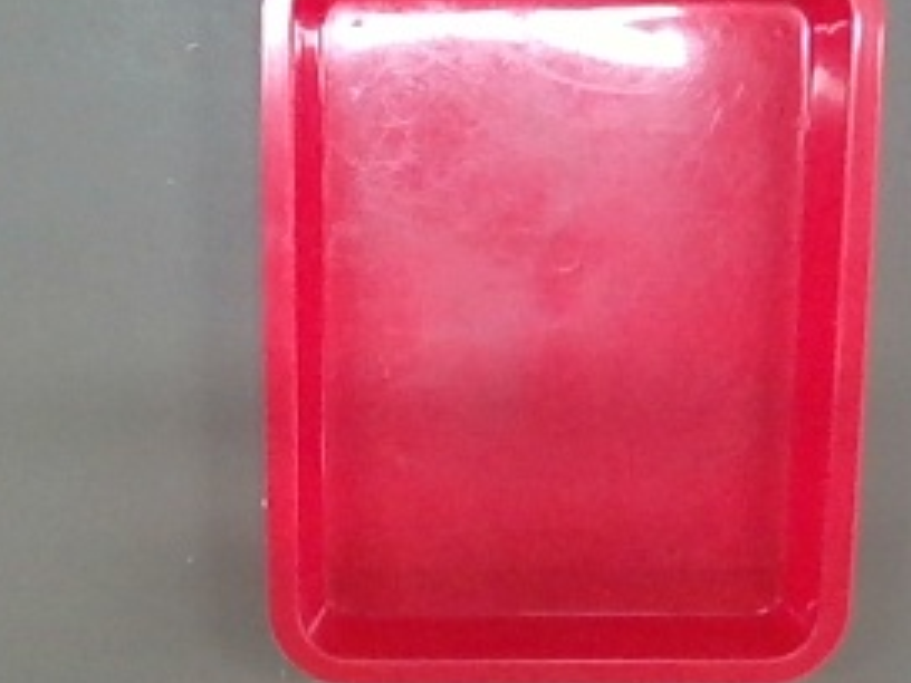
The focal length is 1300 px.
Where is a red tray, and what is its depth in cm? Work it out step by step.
Pixel: (574, 162)
Opposite edges: (269, 309), (865, 309)
Apparent size = 865 - 269 = 596 px
True size: about 26.2 cm
Depth = focal length * true size / apparent size = 1300 * 26.2 / 596 = 57.1 cm
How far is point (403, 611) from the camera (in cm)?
61.6
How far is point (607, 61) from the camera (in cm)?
57.7
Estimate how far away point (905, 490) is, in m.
0.611
